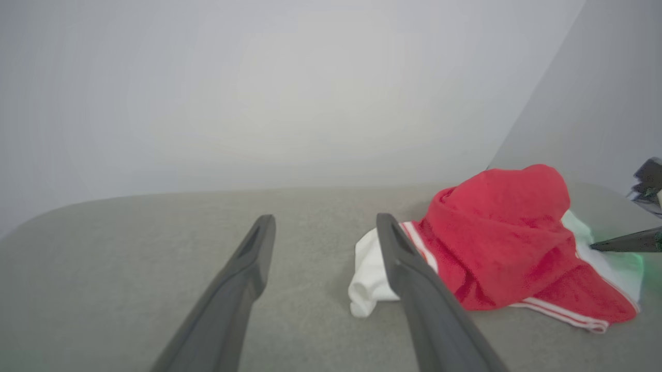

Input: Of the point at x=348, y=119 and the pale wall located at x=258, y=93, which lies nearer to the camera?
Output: the pale wall located at x=258, y=93
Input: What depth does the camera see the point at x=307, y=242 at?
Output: 289 mm
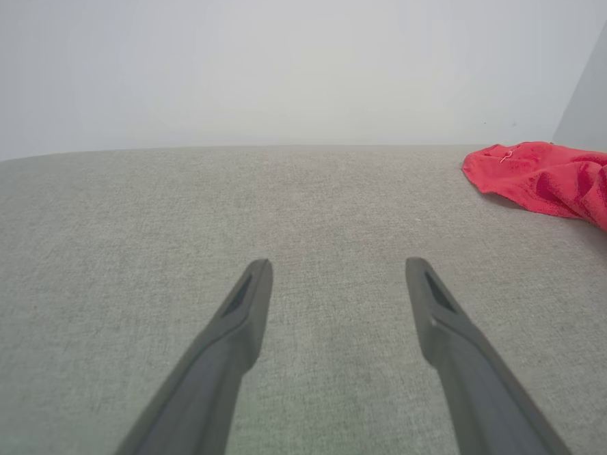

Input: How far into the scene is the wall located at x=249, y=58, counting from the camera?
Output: 498 mm
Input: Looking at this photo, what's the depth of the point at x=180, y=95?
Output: 519 mm
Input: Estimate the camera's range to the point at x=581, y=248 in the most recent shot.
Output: 228 mm
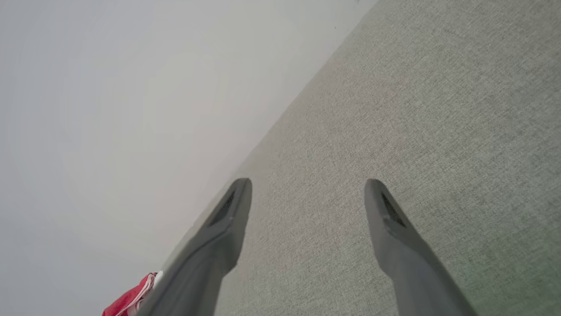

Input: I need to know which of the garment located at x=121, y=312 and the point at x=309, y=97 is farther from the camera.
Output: the garment located at x=121, y=312
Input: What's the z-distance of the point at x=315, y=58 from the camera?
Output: 613 mm
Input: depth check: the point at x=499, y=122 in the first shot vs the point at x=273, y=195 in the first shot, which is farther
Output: the point at x=499, y=122 in the first shot
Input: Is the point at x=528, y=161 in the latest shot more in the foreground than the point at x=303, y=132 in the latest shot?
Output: yes
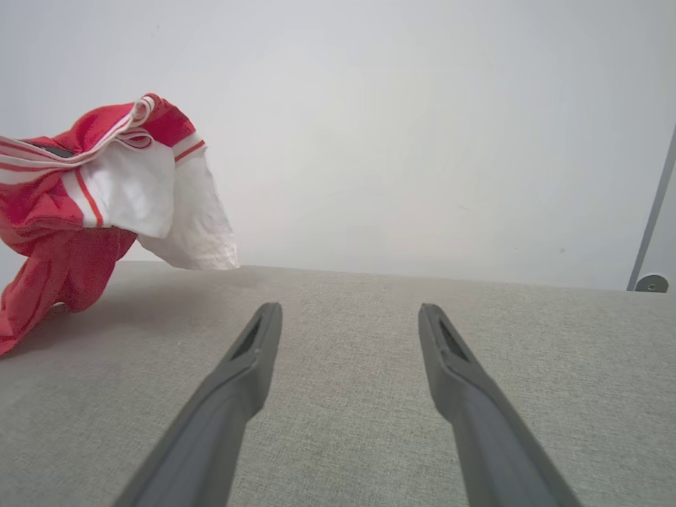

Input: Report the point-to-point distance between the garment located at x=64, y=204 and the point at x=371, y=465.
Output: 280 mm
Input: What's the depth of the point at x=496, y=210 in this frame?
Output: 534 mm
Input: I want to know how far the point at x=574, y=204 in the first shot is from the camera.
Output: 459 mm
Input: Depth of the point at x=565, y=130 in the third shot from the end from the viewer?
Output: 645 mm
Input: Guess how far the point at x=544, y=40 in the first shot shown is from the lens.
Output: 510 mm
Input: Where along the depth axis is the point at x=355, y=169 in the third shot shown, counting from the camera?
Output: 226 mm
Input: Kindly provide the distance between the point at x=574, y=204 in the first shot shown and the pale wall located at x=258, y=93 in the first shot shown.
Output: 611 mm
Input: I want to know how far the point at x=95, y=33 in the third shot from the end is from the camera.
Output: 455 mm
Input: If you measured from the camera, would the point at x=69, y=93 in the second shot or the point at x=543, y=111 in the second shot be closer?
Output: the point at x=69, y=93 in the second shot
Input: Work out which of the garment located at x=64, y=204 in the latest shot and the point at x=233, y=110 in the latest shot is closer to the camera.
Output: the garment located at x=64, y=204 in the latest shot
